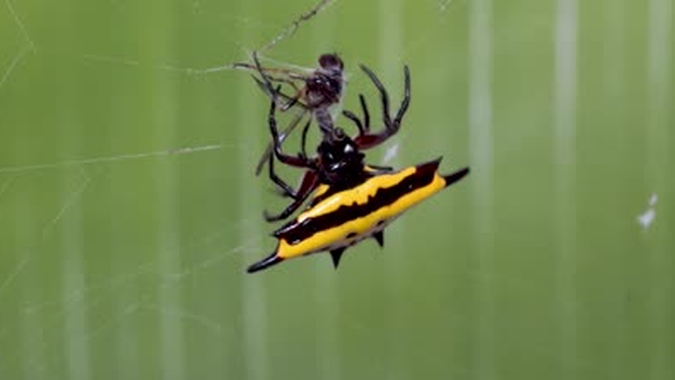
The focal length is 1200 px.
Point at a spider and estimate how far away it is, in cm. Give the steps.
Location: (356, 211)
Endpoints: (248, 267), (467, 168)
Span in the image = sqrt((467 - 248)^2 + (267 - 168)^2) = 240 px
True span ≈ 1.3 cm
Depth = focal length * true span / span in the image = 1200 * 1.3 / 240 = 6.5 cm
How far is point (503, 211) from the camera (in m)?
0.093
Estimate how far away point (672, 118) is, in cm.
8.9
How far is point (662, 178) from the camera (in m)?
0.089
